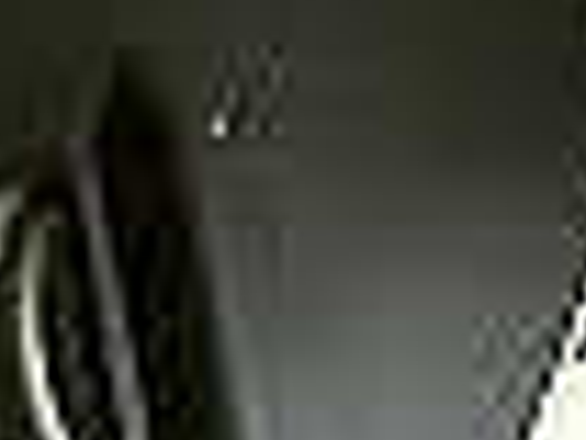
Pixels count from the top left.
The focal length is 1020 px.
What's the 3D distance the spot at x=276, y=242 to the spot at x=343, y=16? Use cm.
9.6

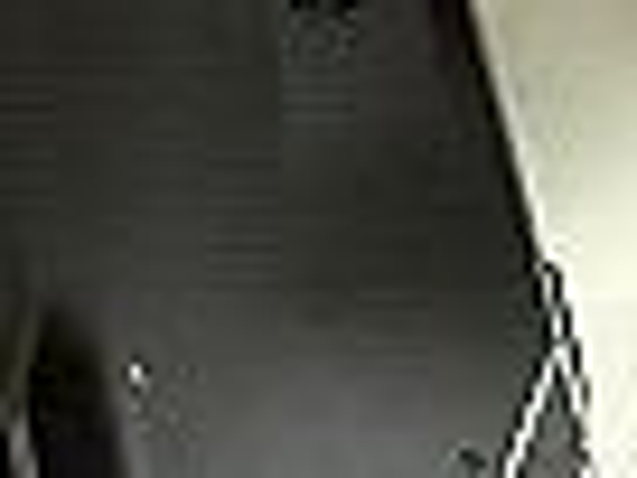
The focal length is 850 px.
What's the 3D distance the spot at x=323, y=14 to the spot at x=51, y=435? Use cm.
22.0

